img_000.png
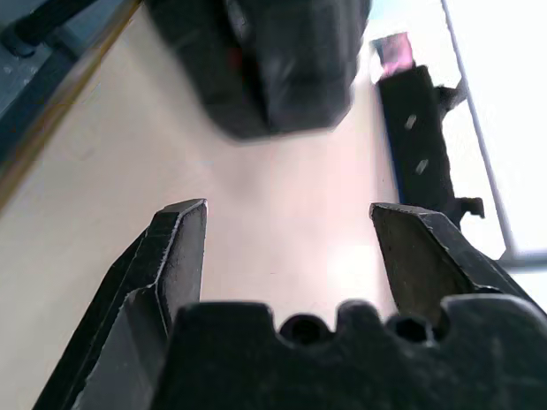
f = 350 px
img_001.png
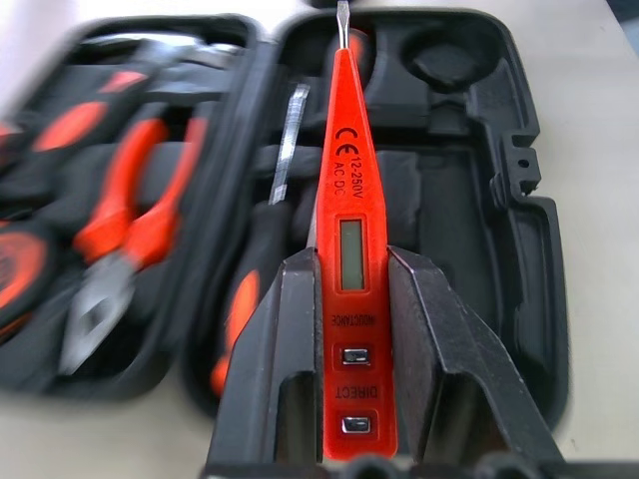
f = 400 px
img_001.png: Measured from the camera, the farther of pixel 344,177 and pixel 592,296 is pixel 592,296.
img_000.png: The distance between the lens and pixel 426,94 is 605 millimetres.
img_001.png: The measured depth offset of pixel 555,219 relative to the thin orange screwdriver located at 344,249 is 63 millimetres.
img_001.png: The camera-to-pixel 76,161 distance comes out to 206 millimetres.
